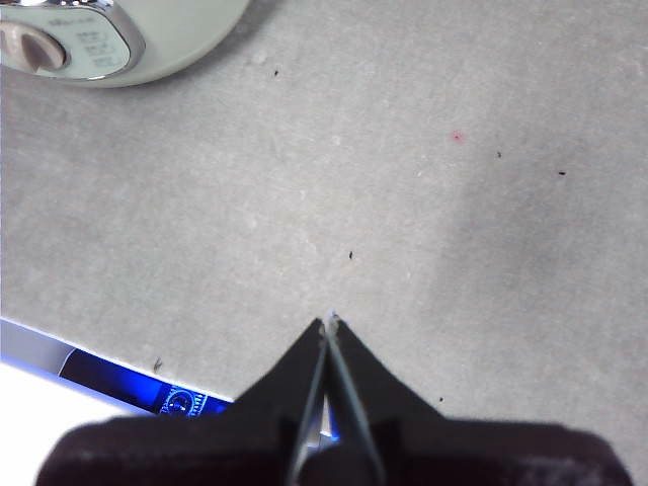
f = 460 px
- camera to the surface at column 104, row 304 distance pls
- Around 343 millimetres
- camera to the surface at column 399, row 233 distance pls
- Around 364 millimetres
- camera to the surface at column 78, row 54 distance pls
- Around 297 millimetres
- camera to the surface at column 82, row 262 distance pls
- Around 348 millimetres
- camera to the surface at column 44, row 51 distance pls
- Around 287 millimetres
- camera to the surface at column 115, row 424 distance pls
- Around 56 millimetres
